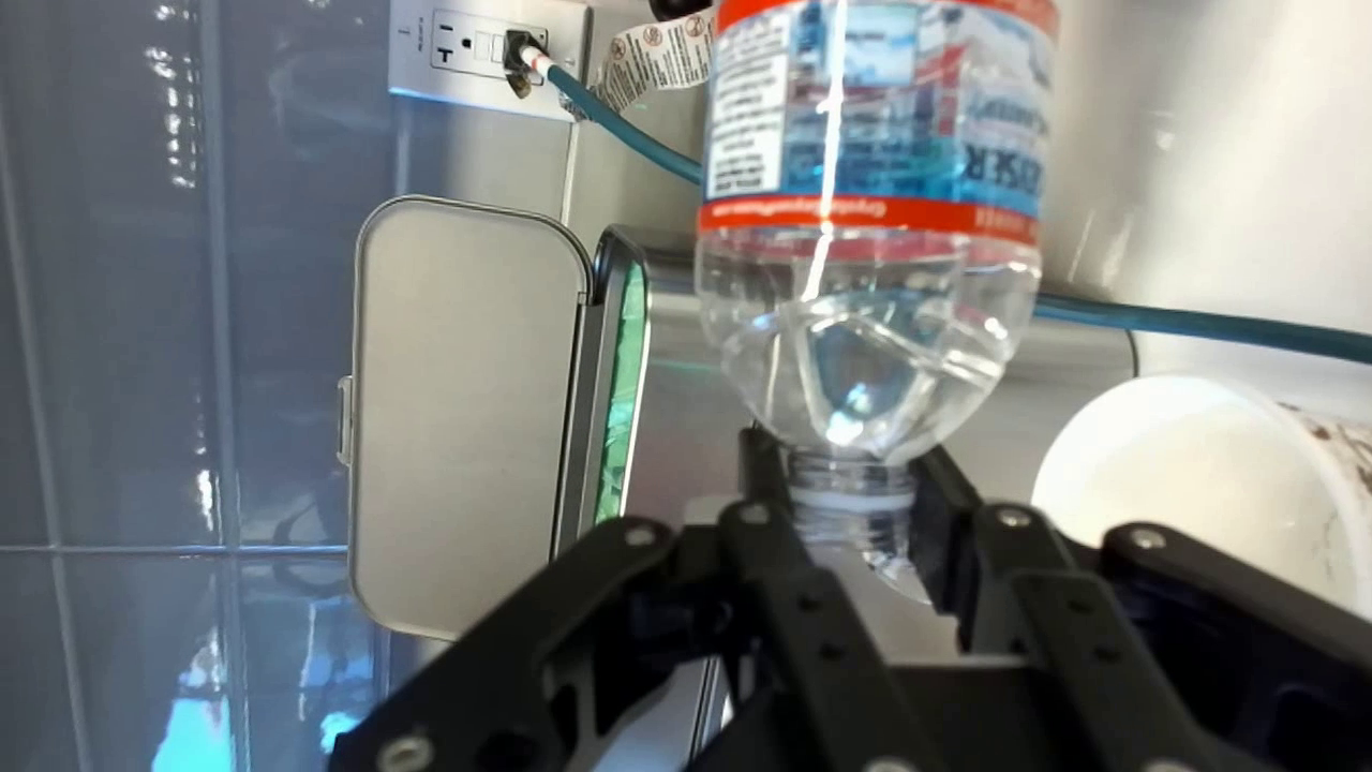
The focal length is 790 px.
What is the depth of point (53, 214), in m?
0.45
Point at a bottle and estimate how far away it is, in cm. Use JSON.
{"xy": [879, 135], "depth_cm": 13.2}
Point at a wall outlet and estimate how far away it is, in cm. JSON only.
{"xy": [464, 44], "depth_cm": 45.7}
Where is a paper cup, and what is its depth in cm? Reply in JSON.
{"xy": [1183, 454], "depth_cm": 17.9}
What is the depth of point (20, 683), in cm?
54.9
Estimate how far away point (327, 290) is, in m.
0.50
